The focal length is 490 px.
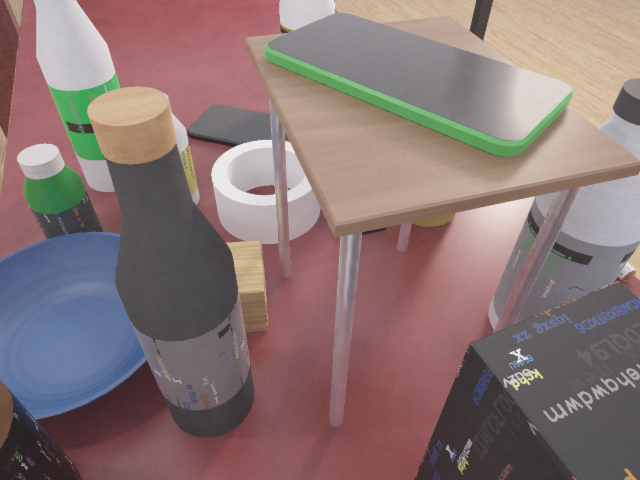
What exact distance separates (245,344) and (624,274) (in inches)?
13.31

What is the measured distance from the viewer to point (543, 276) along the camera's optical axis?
0.33 metres

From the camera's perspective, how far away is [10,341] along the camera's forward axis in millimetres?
373

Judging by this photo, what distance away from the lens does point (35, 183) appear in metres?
0.38

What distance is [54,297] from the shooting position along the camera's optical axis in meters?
0.40

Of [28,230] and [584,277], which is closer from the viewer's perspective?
[584,277]

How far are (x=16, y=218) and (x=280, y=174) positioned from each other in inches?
11.89

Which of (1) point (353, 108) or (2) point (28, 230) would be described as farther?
(2) point (28, 230)

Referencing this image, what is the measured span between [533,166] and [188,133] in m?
0.46

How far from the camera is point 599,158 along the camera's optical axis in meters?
0.21

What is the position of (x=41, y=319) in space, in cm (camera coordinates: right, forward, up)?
(-22.4, 39.0, -6.4)

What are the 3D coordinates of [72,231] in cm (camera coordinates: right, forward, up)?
(-21.0, 41.3, 0.7)

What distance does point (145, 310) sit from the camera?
232 mm

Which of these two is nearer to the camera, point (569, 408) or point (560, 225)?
point (569, 408)

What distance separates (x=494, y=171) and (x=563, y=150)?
0.04 m

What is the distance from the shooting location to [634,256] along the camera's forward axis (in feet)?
4.32

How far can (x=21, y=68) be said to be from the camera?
0.71 meters
